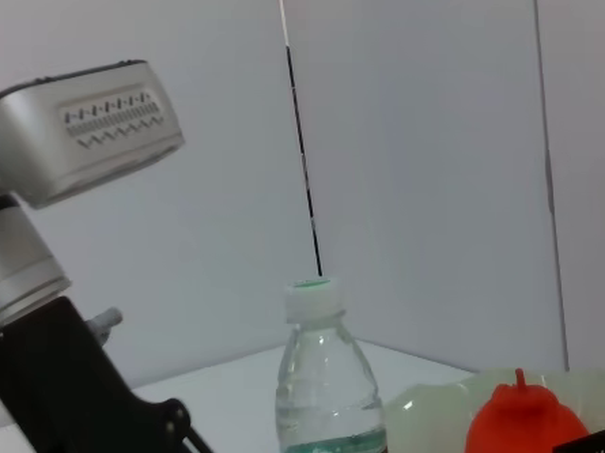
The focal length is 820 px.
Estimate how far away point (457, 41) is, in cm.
72.4
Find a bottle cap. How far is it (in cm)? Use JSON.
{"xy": [314, 299], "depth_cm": 43.1}
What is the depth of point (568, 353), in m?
0.696
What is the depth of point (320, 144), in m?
0.967
